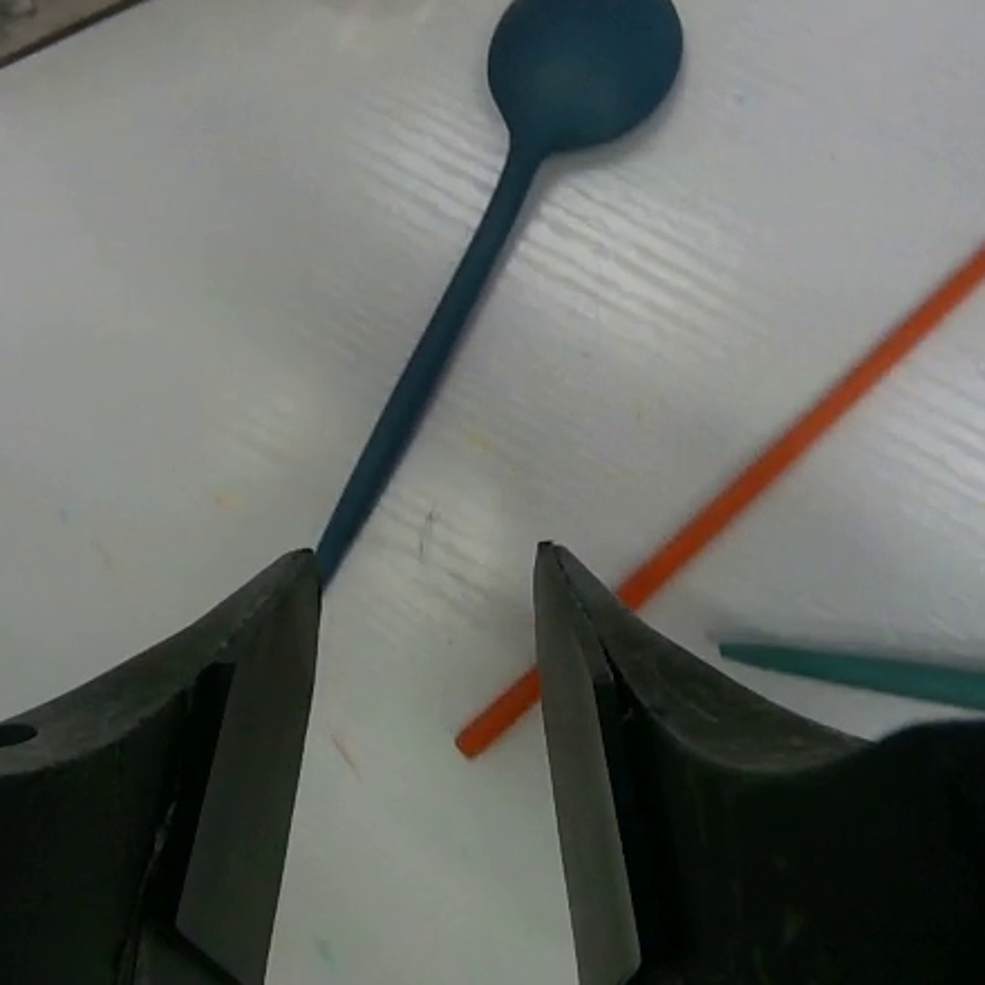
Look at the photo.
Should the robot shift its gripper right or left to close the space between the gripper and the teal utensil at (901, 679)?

right

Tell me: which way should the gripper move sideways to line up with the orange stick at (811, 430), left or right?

right

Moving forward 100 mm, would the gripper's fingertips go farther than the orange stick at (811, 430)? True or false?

True

